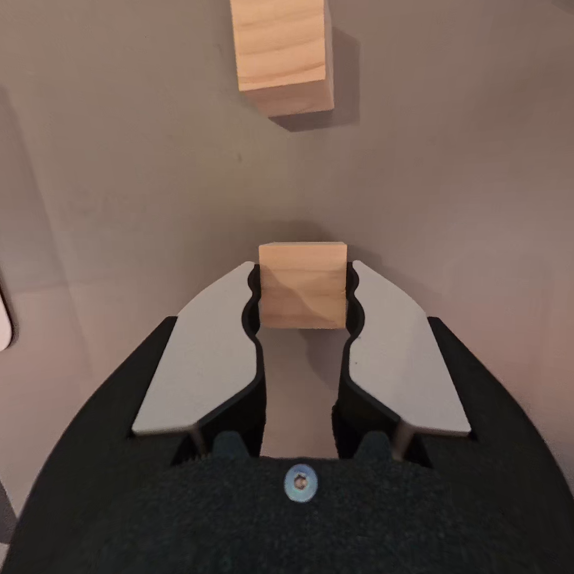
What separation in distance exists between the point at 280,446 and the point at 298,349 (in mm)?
87

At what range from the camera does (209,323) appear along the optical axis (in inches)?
3.58

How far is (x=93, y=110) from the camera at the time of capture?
18.8 cm

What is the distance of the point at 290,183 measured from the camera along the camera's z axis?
0.169m

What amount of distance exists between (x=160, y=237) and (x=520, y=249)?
0.221 meters

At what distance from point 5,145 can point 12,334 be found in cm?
15.1

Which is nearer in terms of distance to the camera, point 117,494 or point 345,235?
point 117,494

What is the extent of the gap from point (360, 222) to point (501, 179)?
75 mm

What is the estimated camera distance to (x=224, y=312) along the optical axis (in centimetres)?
9.6

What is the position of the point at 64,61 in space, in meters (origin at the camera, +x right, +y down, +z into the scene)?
(-0.136, -0.139, 0.185)

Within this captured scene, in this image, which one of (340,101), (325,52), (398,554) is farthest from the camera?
(340,101)

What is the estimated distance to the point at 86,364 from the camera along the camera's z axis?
24.9 centimetres

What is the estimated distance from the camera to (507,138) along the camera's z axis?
13.6 centimetres

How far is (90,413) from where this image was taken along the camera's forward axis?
0.067 m

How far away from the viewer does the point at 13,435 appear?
0.978 feet

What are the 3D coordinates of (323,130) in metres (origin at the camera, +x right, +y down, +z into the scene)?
(0.021, -0.088, 0.157)

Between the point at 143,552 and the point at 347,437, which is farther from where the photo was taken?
the point at 347,437

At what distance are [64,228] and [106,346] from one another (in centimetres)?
9.4

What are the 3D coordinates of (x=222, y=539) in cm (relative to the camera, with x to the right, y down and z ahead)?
(-0.9, 3.8, 4.4)

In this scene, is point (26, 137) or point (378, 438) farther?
point (26, 137)

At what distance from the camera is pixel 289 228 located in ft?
0.579

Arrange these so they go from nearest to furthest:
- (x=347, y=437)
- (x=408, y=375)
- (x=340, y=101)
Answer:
(x=408, y=375) → (x=340, y=101) → (x=347, y=437)

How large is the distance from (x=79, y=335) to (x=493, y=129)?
1.034ft
